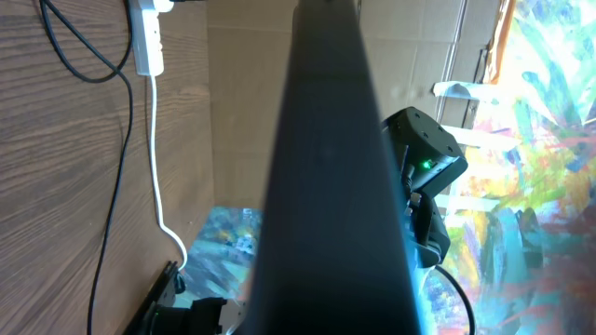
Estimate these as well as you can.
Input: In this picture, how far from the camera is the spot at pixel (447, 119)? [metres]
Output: 1.01
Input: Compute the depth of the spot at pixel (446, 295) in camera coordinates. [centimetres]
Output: 125
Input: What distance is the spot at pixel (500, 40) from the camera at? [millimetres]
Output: 927
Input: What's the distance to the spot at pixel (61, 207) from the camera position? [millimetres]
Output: 356
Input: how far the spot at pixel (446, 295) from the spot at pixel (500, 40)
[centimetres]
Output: 98
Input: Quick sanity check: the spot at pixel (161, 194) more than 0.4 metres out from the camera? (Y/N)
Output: Y
